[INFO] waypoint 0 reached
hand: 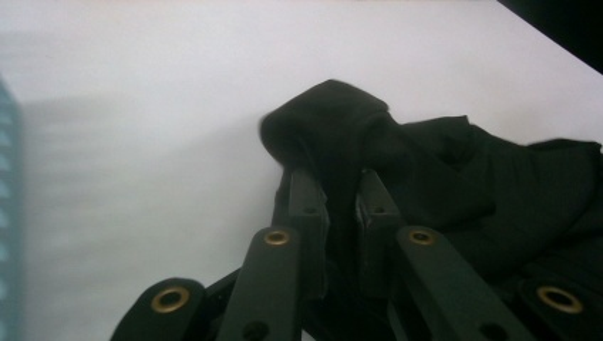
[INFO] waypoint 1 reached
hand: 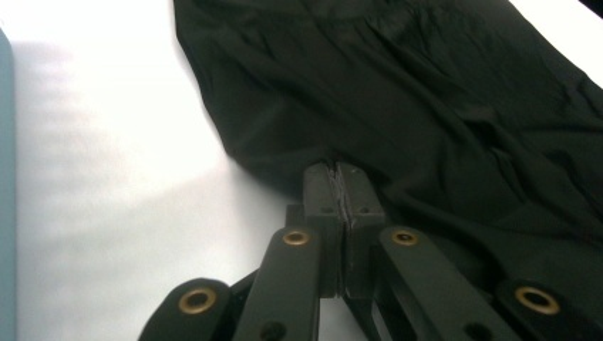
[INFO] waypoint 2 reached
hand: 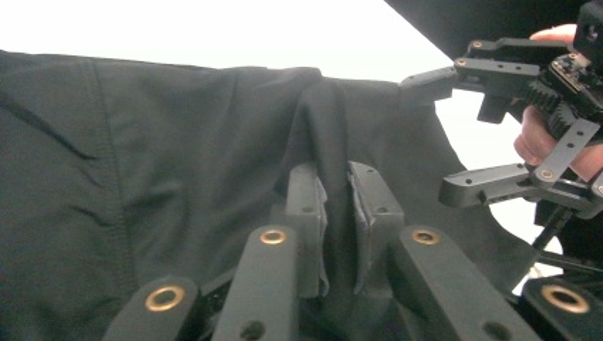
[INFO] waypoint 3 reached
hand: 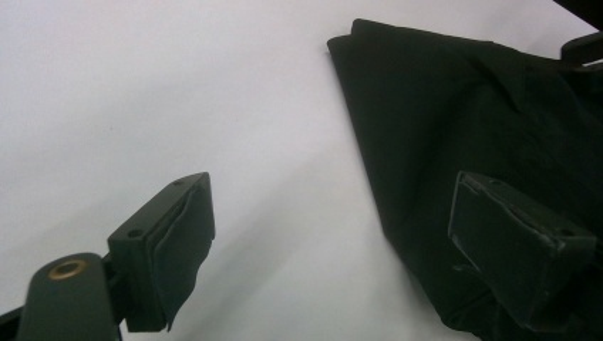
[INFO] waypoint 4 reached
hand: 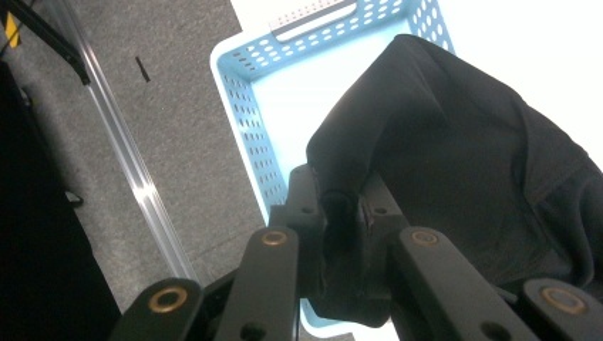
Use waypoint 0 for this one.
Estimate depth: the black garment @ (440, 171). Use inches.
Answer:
7.0 inches.
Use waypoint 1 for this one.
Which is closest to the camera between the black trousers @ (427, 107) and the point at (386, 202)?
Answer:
The point at (386, 202).
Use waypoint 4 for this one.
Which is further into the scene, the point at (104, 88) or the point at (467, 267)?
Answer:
The point at (104, 88).
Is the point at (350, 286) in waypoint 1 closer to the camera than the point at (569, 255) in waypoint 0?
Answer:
Yes.
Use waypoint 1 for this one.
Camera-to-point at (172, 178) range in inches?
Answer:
6.4 inches.
